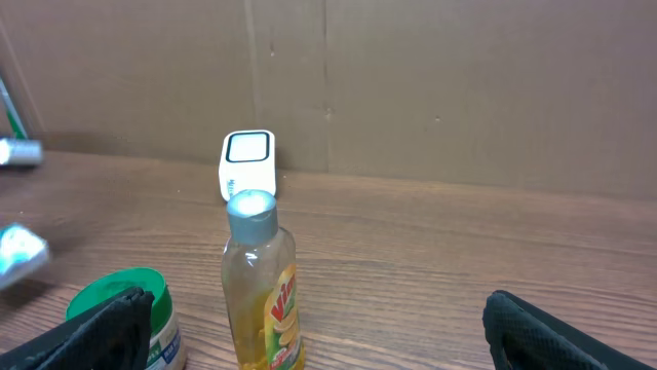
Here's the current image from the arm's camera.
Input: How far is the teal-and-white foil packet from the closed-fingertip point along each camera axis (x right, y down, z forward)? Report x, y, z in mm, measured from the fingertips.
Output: (-314, 31, 249)
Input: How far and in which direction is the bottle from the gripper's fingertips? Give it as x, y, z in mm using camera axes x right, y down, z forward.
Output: (-42, 15, 116)
